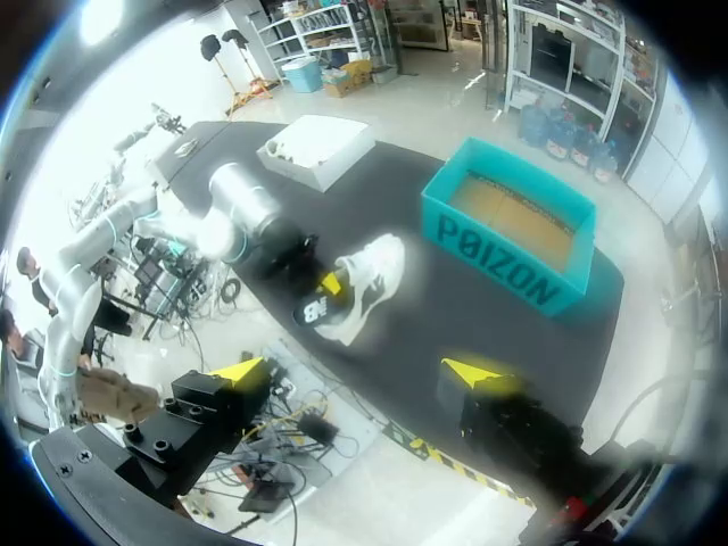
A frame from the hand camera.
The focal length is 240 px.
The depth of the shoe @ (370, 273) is 0.492 meters.
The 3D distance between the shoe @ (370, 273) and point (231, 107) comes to 5.044 meters.
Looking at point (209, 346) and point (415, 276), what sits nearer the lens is point (415, 276).
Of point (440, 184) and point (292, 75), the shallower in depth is point (440, 184).
